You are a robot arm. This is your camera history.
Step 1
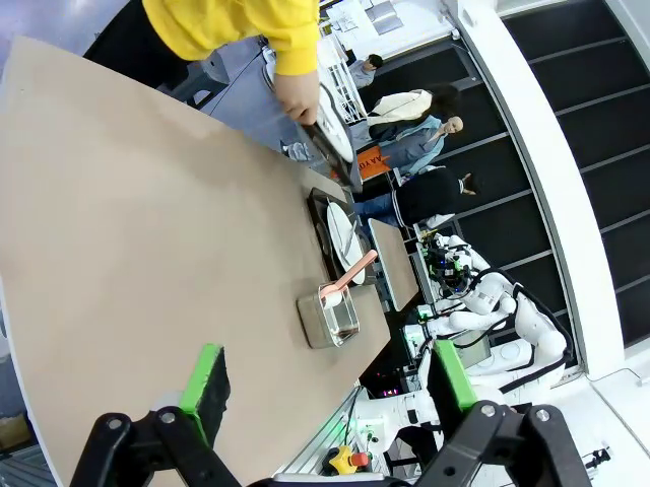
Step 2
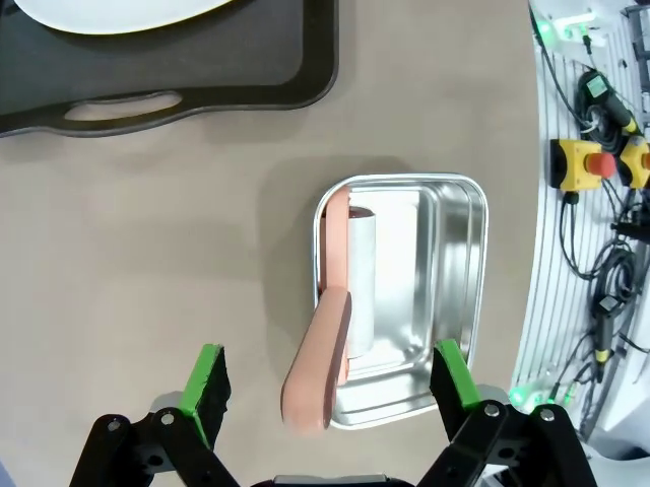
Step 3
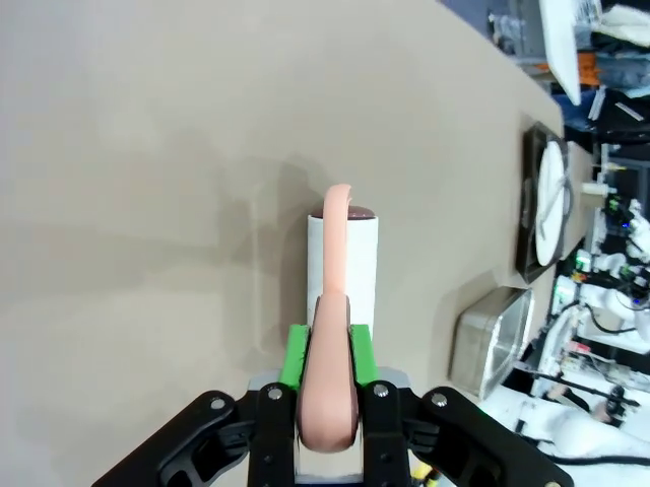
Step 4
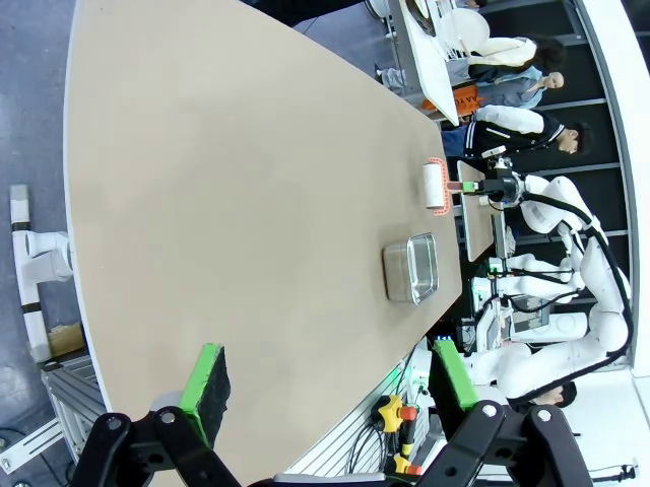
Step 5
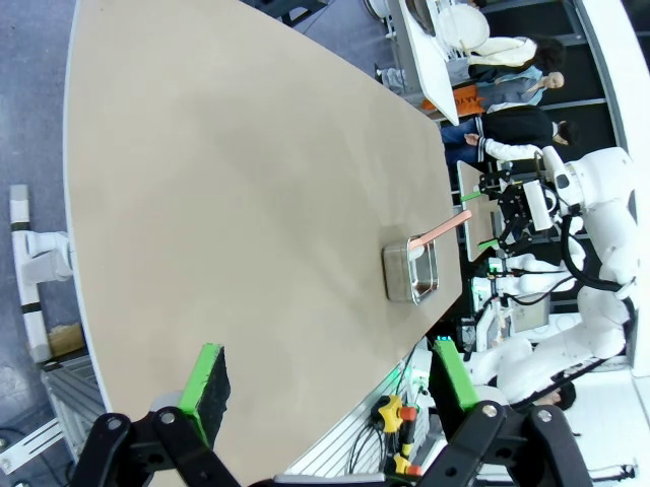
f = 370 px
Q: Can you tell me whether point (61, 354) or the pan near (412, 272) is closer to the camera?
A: pan near (412, 272)
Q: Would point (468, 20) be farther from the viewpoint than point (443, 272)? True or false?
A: true
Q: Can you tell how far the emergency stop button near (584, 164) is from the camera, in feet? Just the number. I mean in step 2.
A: 1.5
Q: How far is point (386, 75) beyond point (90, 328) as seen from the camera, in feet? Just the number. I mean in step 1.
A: 14.8
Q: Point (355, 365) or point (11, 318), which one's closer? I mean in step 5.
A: point (355, 365)
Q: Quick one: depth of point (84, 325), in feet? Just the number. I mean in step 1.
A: 0.9
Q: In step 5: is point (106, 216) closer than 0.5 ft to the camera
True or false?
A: false
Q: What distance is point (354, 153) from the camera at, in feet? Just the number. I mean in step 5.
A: 2.0
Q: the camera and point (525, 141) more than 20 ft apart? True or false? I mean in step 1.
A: false
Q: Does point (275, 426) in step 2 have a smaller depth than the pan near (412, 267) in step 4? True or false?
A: true
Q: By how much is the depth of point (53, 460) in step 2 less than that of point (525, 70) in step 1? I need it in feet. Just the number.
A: 11.5
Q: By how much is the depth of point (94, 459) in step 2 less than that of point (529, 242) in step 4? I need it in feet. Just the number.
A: 13.2
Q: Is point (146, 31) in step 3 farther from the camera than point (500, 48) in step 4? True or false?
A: false
